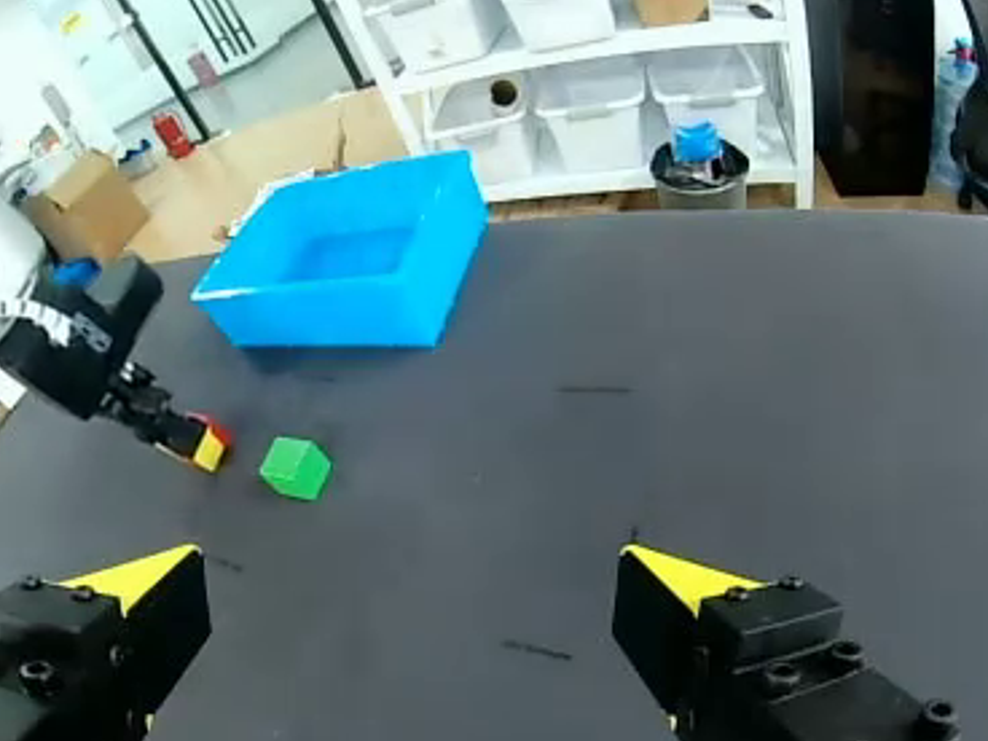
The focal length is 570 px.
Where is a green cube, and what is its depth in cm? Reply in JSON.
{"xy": [296, 465], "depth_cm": 35.0}
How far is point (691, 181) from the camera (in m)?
1.228
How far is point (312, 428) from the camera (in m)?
0.408
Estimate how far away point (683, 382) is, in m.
0.316
